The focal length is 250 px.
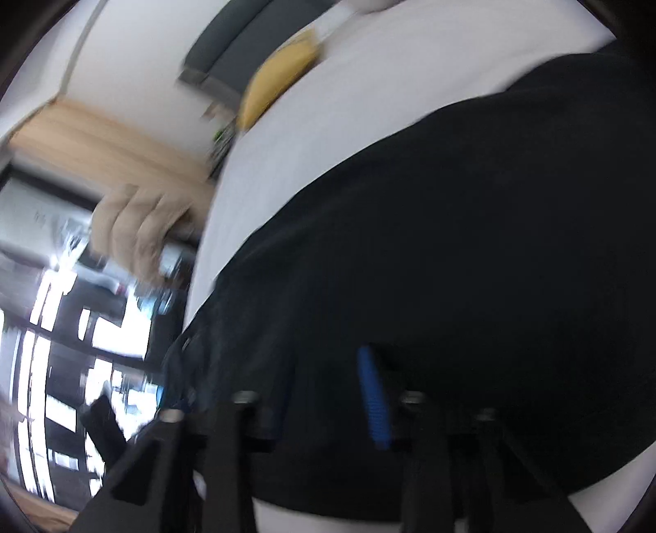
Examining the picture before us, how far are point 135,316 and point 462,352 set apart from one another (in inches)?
114.57

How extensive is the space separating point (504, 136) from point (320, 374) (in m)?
0.174

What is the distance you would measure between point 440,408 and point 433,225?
0.086 m

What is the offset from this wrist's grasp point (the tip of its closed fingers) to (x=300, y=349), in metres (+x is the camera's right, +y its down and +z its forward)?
(-0.019, 0.004, 0.020)

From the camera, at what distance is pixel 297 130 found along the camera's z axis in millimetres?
366

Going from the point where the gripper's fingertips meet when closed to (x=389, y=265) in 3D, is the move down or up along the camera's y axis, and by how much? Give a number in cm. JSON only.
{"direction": "up", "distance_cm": 4.5}

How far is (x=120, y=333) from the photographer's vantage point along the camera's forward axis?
1916 millimetres

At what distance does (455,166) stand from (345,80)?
347 millimetres

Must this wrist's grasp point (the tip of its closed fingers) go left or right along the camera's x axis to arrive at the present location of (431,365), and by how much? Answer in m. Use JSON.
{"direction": "right", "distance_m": 0.043}

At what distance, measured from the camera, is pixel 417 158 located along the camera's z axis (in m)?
0.135

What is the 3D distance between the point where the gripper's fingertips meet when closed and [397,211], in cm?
8.5

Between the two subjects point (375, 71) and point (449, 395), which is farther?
point (375, 71)

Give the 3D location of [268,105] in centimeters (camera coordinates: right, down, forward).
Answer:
(-21.0, -61.0, 68.6)

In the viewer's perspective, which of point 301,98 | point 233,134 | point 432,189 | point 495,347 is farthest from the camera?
point 233,134

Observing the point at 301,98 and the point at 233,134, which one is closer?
the point at 301,98

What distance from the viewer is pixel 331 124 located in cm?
28.1

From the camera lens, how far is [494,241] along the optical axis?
93mm

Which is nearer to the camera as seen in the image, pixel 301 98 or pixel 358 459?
pixel 358 459

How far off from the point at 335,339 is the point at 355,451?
62 millimetres

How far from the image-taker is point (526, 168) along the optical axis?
8.6 cm

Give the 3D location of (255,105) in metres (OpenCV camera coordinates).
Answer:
(-0.261, -0.618, 0.690)

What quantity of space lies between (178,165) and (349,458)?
202.2 cm

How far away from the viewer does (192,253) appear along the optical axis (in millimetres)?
1317

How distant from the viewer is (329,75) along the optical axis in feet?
1.302

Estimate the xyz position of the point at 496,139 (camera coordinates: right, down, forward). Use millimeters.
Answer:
(95, -82, 102)

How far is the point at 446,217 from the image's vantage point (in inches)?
4.45

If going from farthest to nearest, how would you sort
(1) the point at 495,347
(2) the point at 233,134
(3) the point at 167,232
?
(2) the point at 233,134 > (3) the point at 167,232 > (1) the point at 495,347
